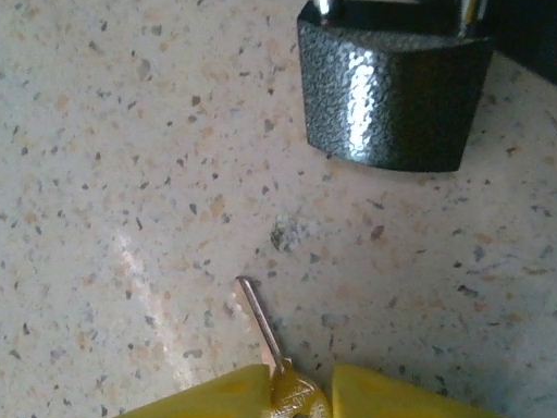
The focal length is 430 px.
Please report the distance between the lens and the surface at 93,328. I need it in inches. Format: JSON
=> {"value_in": 4.3}
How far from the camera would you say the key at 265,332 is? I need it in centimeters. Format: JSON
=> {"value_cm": 9.7}
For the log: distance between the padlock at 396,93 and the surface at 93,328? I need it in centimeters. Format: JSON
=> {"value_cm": 9.2}
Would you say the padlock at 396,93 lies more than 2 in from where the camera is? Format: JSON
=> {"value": true}
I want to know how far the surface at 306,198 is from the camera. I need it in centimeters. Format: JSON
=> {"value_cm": 9.7}
